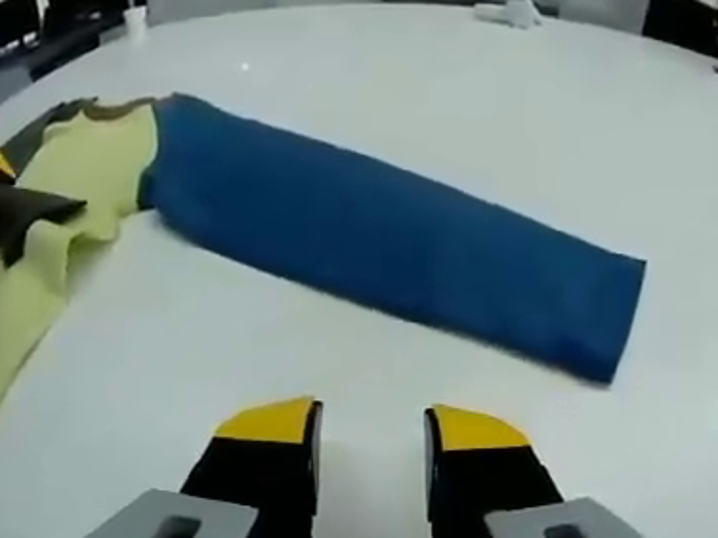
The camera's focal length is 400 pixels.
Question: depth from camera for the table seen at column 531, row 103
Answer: 34.9 cm.

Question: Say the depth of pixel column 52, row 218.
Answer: 22.3 cm.

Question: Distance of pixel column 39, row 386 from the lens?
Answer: 14.2 cm.

